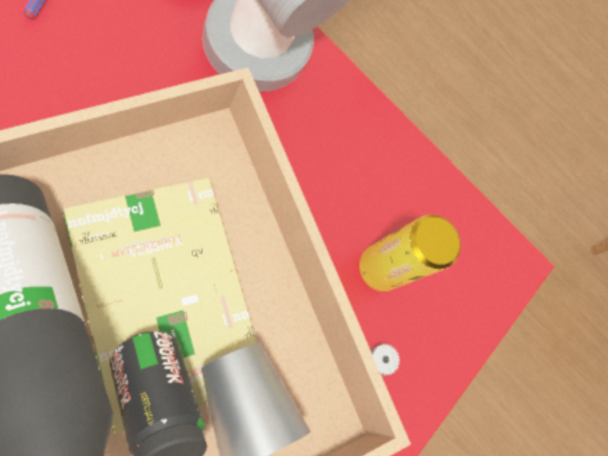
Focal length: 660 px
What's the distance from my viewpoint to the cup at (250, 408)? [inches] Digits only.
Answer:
22.5
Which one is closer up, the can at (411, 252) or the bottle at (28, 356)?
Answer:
bottle
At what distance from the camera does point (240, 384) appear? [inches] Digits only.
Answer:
22.8
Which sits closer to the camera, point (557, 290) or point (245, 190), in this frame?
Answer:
point (245, 190)
